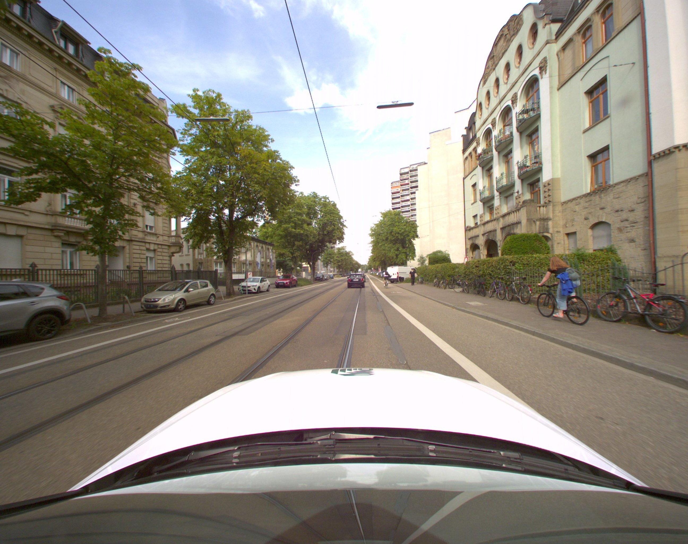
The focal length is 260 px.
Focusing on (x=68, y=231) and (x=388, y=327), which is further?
(x=68, y=231)

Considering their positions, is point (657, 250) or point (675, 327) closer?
point (675, 327)

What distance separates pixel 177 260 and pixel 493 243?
44.0 metres

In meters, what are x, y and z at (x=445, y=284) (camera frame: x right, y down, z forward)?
(7.40, 1.06, 19.66)

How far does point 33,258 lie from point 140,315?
11306mm

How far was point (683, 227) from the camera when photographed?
32.1 feet

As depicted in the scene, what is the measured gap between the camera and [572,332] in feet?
18.5

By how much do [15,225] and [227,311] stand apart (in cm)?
1464

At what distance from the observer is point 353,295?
17036mm

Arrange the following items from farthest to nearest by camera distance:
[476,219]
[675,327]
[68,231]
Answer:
[476,219], [68,231], [675,327]

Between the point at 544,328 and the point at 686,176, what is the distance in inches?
400

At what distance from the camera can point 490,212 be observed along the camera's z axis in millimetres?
24545

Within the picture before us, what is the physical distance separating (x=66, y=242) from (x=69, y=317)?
48.0ft

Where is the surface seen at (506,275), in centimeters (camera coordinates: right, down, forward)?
(698, 21, 1136)

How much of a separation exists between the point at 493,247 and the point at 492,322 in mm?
19262

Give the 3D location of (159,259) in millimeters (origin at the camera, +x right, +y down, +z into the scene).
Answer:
(-18107, -1019, 24631)

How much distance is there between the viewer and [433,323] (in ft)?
24.4

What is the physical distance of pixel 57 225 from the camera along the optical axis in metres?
16.3

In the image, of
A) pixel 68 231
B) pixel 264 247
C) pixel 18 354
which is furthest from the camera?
pixel 264 247

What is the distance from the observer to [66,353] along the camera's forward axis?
18.7 feet

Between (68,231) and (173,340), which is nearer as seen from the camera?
(173,340)

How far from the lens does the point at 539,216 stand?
15991 mm

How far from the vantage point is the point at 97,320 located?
9.27 metres
